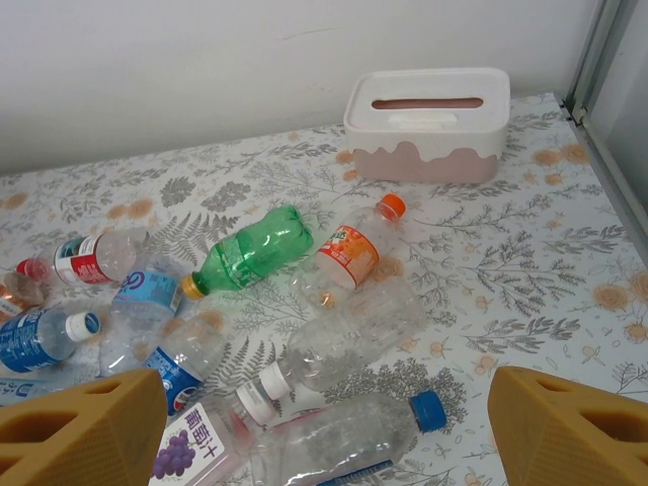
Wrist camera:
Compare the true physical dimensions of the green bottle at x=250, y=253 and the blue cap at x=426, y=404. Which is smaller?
The blue cap
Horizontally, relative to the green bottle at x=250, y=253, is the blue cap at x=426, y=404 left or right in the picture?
Right
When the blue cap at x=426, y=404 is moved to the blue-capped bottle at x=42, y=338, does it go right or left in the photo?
Left
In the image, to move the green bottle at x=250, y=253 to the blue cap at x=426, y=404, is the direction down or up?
Down
